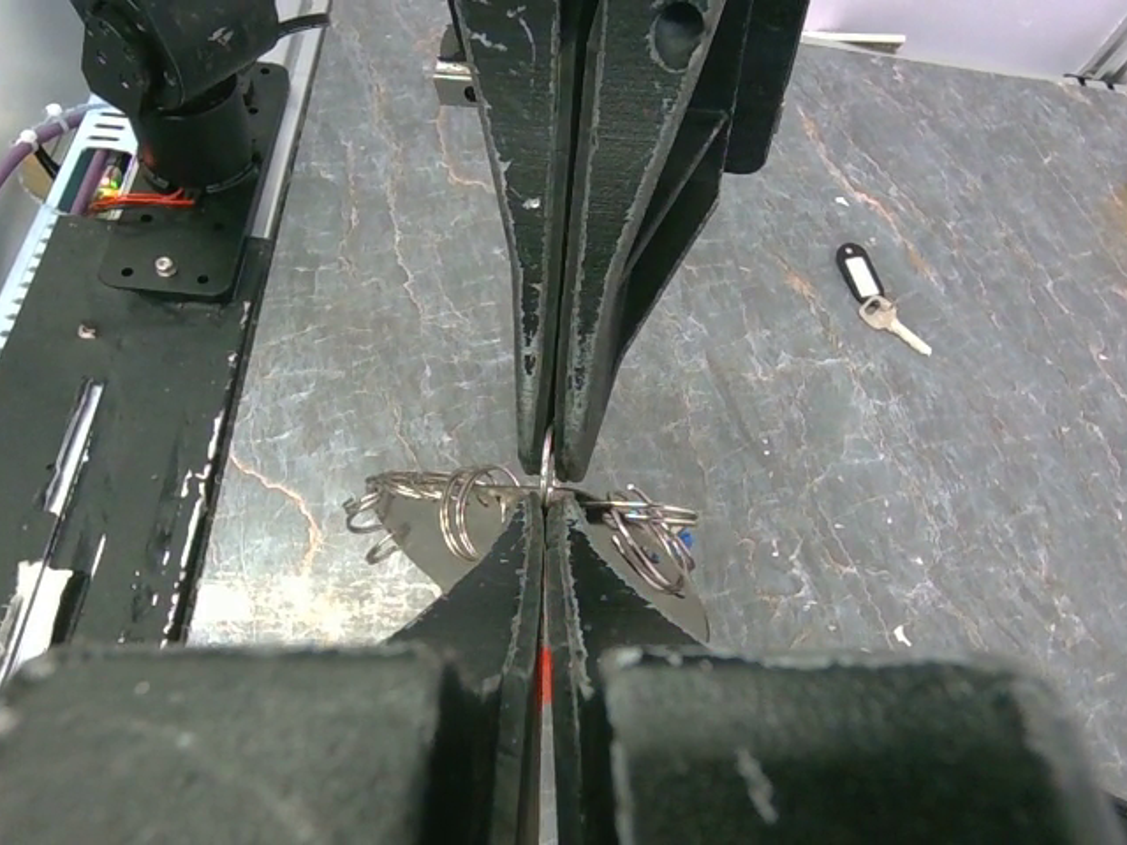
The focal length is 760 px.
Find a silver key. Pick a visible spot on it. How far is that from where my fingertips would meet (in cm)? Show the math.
Where the fingertips would meet: pixel (546, 510), depth ≈ 15.0 cm
Silver key: pixel (877, 312), depth ≈ 50.0 cm
Forward = object depth − fingertip depth = 50.0 − 15.0 = 35.0 cm
Right of the fingertips ≈ 21.4 cm
Down from the fingertips ≈ -9.1 cm
Straight-line distance = √(forward² + right² + down²) = √(35.0² + 21.4² + (-9.1)²) = 42.0 cm
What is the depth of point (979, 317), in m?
0.515
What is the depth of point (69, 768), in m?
0.031
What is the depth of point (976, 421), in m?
0.471
